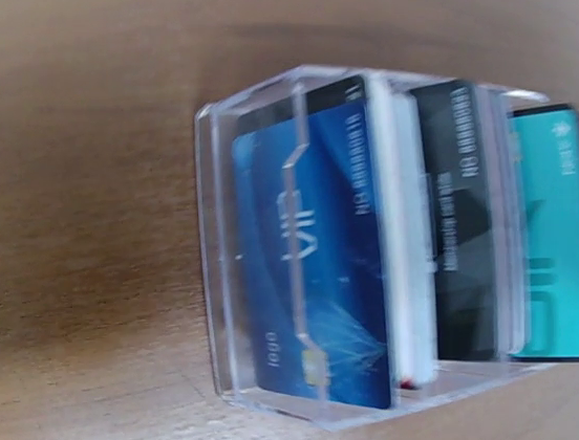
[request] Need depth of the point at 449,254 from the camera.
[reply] I'd estimate 11.7 cm.
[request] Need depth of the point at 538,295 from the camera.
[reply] I'd estimate 12.7 cm.
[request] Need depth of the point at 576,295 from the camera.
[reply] I'd estimate 12.0 cm.
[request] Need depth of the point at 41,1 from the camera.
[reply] I'd estimate 13.0 cm.
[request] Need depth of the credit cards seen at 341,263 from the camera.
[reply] I'd estimate 11.2 cm.
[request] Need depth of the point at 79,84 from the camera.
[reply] I'd estimate 13.5 cm.
